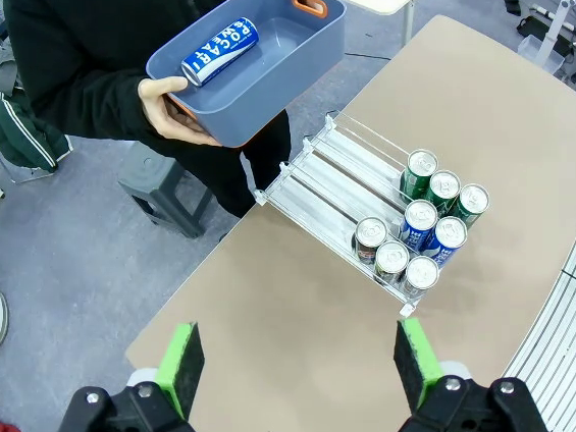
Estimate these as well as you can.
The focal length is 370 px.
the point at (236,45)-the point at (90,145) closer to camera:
point at (236,45)
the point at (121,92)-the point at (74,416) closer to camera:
point at (74,416)
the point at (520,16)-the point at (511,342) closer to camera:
point at (511,342)
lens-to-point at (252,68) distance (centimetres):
58.3
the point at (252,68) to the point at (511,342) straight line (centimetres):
68.1
